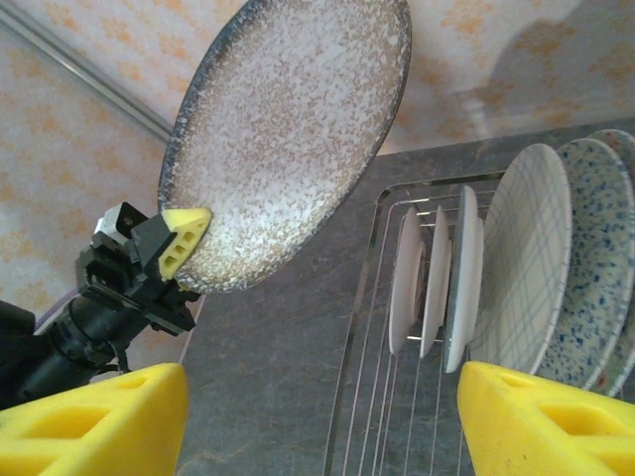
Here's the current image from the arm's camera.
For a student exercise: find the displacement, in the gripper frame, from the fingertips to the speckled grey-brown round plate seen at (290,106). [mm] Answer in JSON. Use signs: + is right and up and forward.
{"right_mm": -24, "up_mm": 32, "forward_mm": 237}

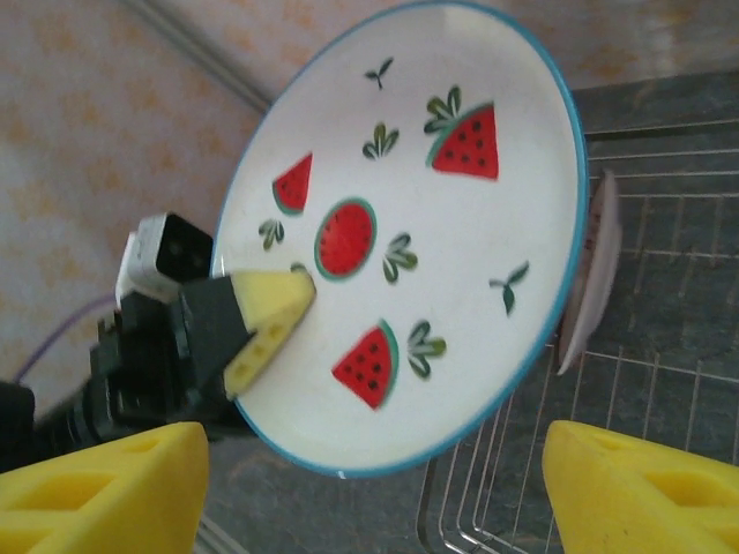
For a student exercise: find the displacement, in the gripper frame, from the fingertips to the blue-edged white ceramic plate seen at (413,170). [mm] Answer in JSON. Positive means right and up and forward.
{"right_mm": 17, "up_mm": 27, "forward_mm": 127}

